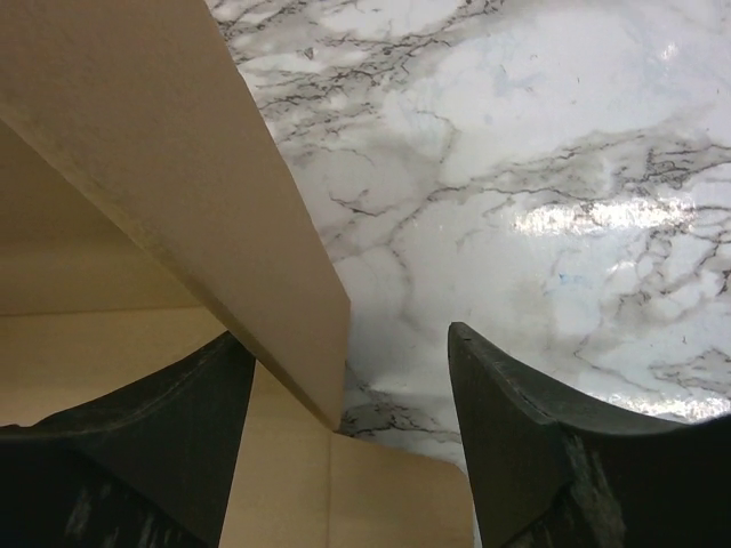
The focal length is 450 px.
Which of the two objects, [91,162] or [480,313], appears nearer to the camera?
[91,162]

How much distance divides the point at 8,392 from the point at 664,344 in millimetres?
335

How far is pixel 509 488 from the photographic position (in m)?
0.085

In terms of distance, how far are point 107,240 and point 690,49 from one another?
0.256 m

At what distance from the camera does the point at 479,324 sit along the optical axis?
0.212 metres

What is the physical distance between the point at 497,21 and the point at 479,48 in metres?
0.015

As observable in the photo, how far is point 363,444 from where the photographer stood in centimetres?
22.3

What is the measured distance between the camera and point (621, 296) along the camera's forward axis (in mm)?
198

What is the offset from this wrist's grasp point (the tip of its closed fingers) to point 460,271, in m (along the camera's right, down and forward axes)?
(0.050, -0.022, 0.065)

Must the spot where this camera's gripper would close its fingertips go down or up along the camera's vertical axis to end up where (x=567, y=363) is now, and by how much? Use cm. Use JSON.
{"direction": "down", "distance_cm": 2.0}

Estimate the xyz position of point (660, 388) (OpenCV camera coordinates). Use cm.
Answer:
(12.8, 4.9, 19.4)

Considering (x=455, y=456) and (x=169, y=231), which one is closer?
(x=169, y=231)

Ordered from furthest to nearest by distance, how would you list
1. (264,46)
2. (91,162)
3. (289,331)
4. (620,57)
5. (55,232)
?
(264,46)
(620,57)
(55,232)
(289,331)
(91,162)

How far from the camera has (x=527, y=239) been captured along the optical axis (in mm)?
208

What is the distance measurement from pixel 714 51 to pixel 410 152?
13.6 cm

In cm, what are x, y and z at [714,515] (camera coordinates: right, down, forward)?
(3.1, 2.1, 3.9)

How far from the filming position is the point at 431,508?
0.698 ft

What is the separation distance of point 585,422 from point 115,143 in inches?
3.39

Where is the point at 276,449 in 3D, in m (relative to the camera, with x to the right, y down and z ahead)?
(-0.047, 0.089, 0.229)

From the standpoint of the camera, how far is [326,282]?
17.5cm

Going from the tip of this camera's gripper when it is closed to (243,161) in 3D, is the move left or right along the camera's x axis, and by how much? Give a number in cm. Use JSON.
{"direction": "left", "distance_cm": 2.5}

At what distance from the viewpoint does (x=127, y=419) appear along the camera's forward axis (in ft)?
0.245

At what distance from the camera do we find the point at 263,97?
23.9 cm

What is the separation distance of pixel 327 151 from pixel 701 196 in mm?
172

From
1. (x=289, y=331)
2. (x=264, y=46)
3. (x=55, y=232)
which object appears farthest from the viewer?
(x=264, y=46)

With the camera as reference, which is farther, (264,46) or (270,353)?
(264,46)

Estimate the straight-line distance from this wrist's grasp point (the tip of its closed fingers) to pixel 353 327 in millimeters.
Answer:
78
